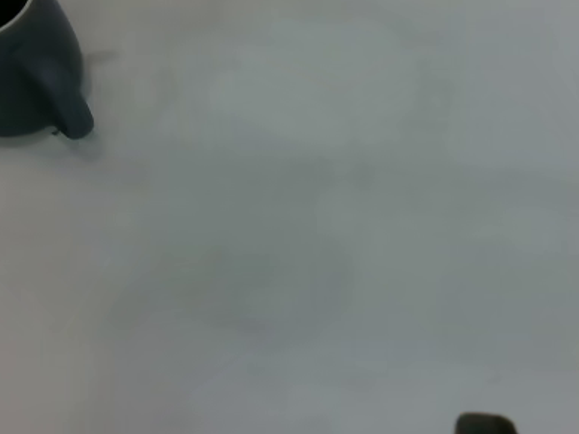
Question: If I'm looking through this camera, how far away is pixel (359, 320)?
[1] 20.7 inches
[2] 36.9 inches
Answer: [1]

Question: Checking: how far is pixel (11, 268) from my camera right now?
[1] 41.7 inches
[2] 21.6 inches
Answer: [2]

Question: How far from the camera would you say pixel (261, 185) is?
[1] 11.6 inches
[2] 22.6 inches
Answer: [2]

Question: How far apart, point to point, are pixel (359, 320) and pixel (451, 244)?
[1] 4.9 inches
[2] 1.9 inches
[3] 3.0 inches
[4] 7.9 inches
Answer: [3]

